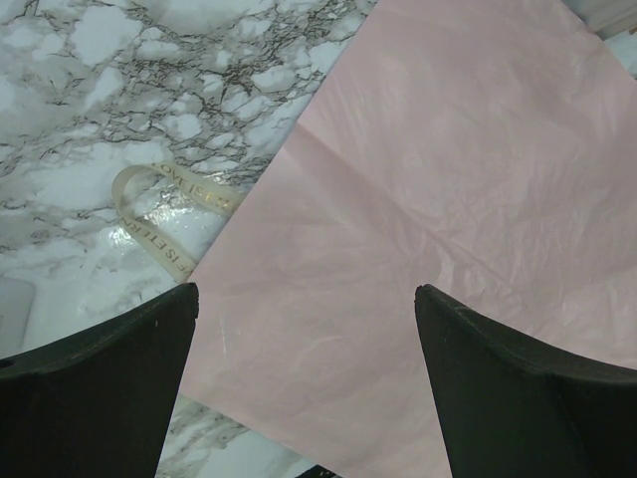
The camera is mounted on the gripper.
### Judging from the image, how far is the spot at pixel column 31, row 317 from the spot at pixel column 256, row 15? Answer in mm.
330 mm

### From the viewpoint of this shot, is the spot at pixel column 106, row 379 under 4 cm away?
No

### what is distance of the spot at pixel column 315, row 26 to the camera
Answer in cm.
36 cm

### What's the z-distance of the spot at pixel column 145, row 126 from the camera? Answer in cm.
34 cm

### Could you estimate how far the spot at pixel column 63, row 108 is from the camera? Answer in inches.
13 in

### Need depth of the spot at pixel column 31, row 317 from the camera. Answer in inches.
13 in

